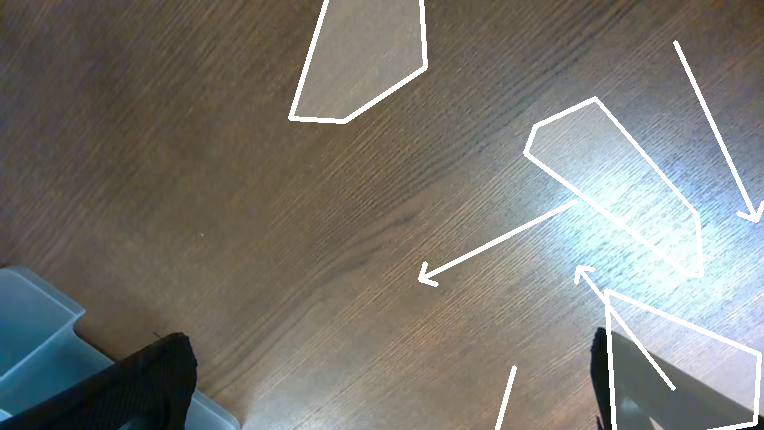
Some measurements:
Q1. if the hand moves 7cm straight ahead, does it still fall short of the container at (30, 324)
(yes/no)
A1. yes

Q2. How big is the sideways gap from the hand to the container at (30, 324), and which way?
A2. 27.7cm to the left

